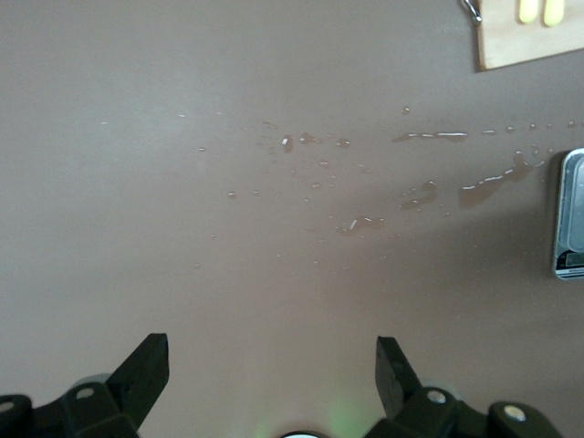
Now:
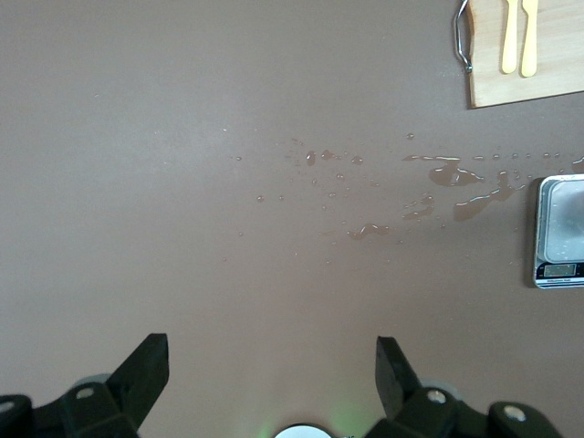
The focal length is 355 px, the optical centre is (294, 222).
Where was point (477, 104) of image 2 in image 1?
[488, 65]
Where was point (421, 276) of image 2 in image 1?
[423, 271]
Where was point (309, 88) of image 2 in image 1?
[280, 57]
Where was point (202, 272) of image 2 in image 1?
[173, 281]
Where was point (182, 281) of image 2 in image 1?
[152, 292]
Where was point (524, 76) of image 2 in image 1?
[547, 25]
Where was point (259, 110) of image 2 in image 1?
[221, 89]
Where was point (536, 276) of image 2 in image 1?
[556, 266]
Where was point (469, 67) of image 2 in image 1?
[477, 17]
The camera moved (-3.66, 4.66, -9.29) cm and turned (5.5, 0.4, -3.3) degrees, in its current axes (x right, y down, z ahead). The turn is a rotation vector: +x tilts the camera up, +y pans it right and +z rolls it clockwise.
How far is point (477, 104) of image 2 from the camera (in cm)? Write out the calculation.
Same point in image 1: (488, 65)
Lens distortion: small
Corrected for the turn = (488, 65) rotated by (-5.5, -0.4, 3.3) degrees = (486, 115)
Parallax in y = 115 - 104 = 11 px
Pixels from centre = 115 - 222 = -107 px
Depth = (focal length * move down - pixels from centre * move ahead) / parallax = (355 * 4.66 - (-107) * (-9.29)) / 11 = (1654.3 - 994.03) / 11 = 660.27 / 11 = 60.0 cm
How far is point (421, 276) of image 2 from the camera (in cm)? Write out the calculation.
Same point in image 1: (423, 271)
Lens distortion: small
Corrected for the turn = (423, 271) rotated by (-5.5, -0.4, 3.3) degrees = (419, 314)
Parallax in y = 314 - 276 = 38 px
Pixels from centre = 314 - 222 = 92 px
Depth = (focal length * move down - pixels from centre * move ahead) / parallax = (355 * 4.66 - 92 * (-9.29)) / 38 = (1654.3 - (-854.68)) / 38 = 2508.98 / 38 = 66.0 cm
